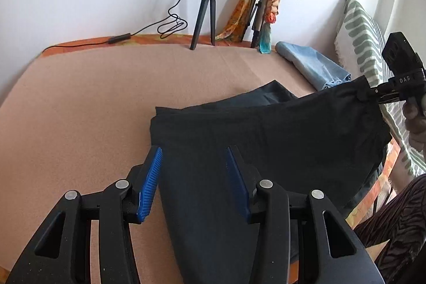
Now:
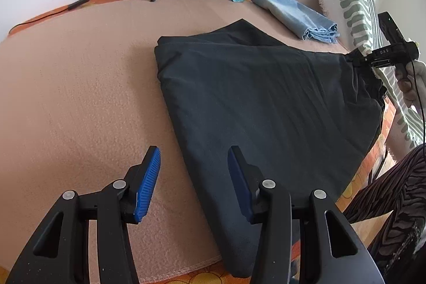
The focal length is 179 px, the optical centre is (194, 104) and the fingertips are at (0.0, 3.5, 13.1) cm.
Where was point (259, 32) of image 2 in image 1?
[288, 93]
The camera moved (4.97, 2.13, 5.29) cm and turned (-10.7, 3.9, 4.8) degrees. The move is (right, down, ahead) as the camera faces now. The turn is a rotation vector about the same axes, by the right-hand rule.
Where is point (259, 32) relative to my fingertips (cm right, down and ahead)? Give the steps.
Match in image 1: (288, 93)
Lens distortion: too large to triangulate
Depth ≈ 27.0 cm
Right of the camera ≈ 10.8 cm
Down from the camera ≈ -12.2 cm
Offset = (right, down, depth) − fingertips = (10.8, -12.2, 27.0) − (0.0, 3.5, 13.1) = (10.8, -15.7, 13.9) cm
Is that point where the fingertips would close? no
